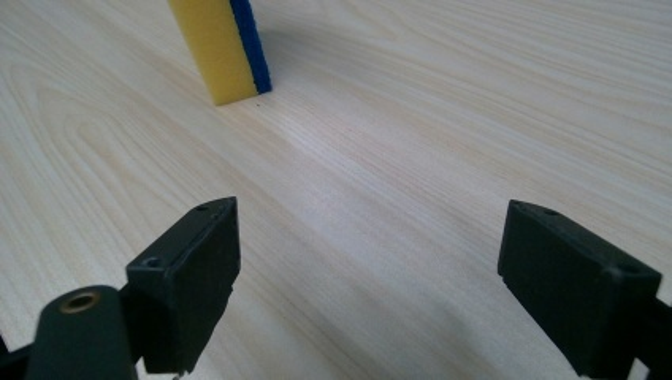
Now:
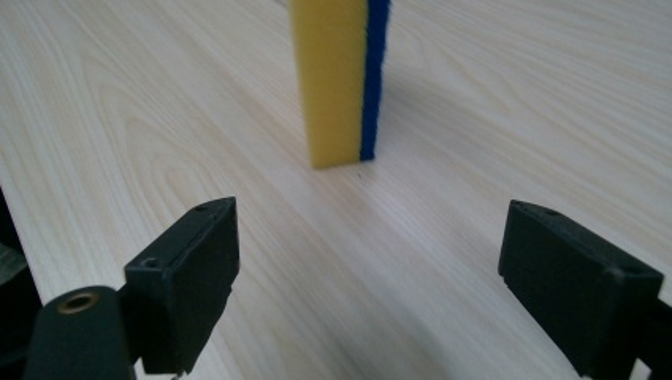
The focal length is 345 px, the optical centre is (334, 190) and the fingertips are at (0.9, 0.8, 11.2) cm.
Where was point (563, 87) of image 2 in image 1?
[444, 11]
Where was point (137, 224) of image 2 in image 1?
[49, 172]
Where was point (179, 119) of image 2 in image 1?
[91, 84]
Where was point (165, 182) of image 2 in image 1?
[77, 135]
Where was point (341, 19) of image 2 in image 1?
out of view
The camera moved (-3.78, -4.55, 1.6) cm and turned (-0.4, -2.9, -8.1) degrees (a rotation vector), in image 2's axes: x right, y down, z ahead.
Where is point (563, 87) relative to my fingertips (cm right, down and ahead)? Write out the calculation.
Same point in image 1: (444, 11)
Lens distortion: small
With the camera's turn undone = (444, 11) rotated by (0.4, 2.9, 8.1) degrees = (489, 23)
Parallax in x = 489 - 563 = -74 px
Pixels from centre = 489 - 334 = 155 px
Depth = (focal length * move right - pixels from centre * move ahead) / parallax = (345 * (-3.78) - 155 * 1.6) / (-74) = (-1304.1 - 248) / (-74) = -1552.1 / (-74) = 21.0 cm
Right of the camera = (x - centre x) * depth / focal length = (563 - 334) * 21.0 / 345 = 13.9 cm
Down from the camera = (y - centre y) * depth / focal length = (87 - 190) * 21.0 / 345 = -6.3 cm
From the fingertips = (right, down, depth) - fingertips = (13.9, -6.3, 21.0) - (0.9, 0.8, 11.2) = (13.0, -7.1, 9.8) cm
Between the fingers? no
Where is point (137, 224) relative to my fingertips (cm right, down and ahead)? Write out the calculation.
Same point in image 1: (49, 172)
Lens distortion: small
With the camera's turn undone = (49, 172) rotated by (0.4, 2.9, 8.1) degrees = (82, 133)
Parallax in y = 133 - 224 = -91 px
Pixels from centre = 133 - 190 = -57 px
Depth = (focal length * move down - pixels from centre * move ahead) / parallax = (345 * (-4.55) - (-57) * 1.6) / (-91) = (-1569.75 - (-91.2)) / (-91) = -1478.55 / (-91) = 16.2 cm
Right of the camera = (x - centre x) * depth / focal length = (137 - 334) * 16.2 / 345 = -9.3 cm
Down from the camera = (y - centre y) * depth / focal length = (224 - 190) * 16.2 / 345 = 1.6 cm
From the fingertips = (right, down, depth) - fingertips = (-9.3, 1.6, 16.2) - (0.9, 0.8, 11.2) = (-10.2, 0.8, 5.0) cm
Between the fingers? no
